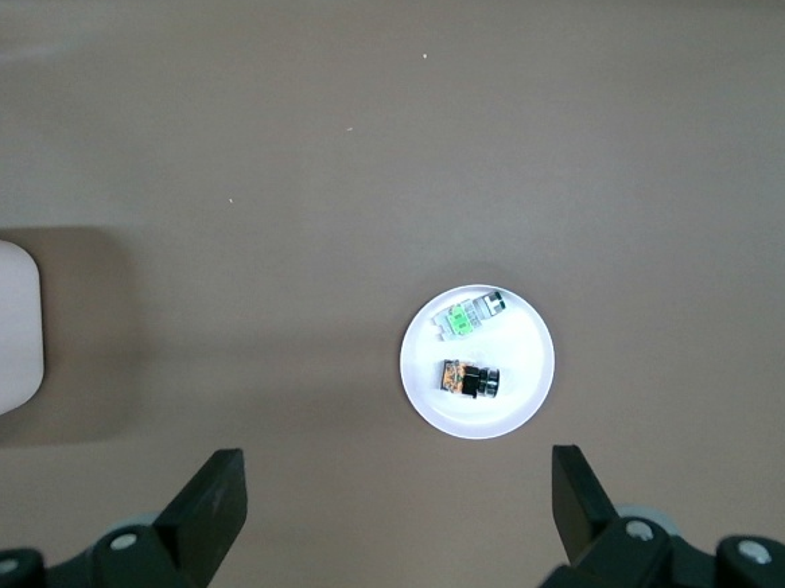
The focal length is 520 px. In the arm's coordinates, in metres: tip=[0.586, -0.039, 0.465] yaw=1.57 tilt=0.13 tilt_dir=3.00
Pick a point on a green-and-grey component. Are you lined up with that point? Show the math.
Green-and-grey component: pixel (463, 318)
Going straight down, the gripper lands at: (412, 324)
Offset right in the image ~ 0.059 m
Offset up in the image ~ 0.007 m
Image right, in the arm's axes = (cos(yaw), sin(yaw)) = (cos(1.57), sin(1.57)) = (0.001, 1.000)
Image up, in the arm's axes = (-sin(yaw), cos(yaw)) = (-1.000, 0.001)
Move = offset right * image right + offset up * image up = 0.059 * (0.001, 1.000) + 0.007 * (-1.000, 0.001) = (-0.007, 0.059) m
Target = tip + move = (0.586, -0.039) + (-0.007, 0.059) = (0.579, 0.020) m
Length of the move = sqrt((-0.007)**2 + 0.059**2) = 0.059 m
Lined up (within 0.02 m)? 0.059 >= 0.02, so no
